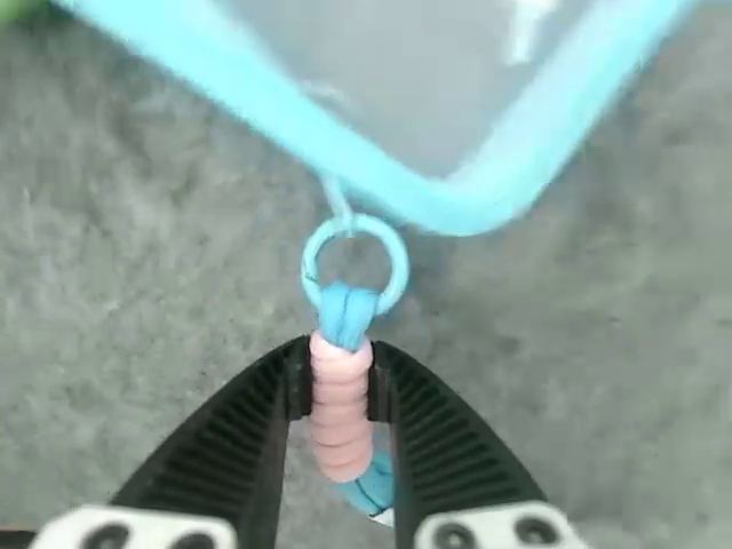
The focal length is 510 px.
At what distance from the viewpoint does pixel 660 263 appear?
0.16m

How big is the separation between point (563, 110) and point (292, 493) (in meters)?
0.15

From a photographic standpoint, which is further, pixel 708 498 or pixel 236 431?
pixel 708 498

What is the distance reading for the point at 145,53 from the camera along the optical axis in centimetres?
13.1

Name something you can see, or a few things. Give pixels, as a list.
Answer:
- blue ring (353,260)

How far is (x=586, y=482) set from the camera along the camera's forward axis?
187mm

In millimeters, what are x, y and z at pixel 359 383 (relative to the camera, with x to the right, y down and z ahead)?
(-4, 27, 130)

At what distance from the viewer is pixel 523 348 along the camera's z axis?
168 mm

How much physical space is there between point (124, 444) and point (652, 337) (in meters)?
0.18

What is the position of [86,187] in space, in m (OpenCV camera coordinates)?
(-0.079, -0.024, 0.141)

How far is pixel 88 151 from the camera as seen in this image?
138 mm

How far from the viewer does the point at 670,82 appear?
143mm

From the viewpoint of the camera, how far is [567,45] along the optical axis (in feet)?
0.45

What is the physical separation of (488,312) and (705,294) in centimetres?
7.0

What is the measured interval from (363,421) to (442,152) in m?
0.08

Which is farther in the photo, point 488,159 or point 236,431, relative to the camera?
point 488,159

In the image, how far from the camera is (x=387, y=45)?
134mm

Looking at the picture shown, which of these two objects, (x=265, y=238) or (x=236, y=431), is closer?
(x=236, y=431)
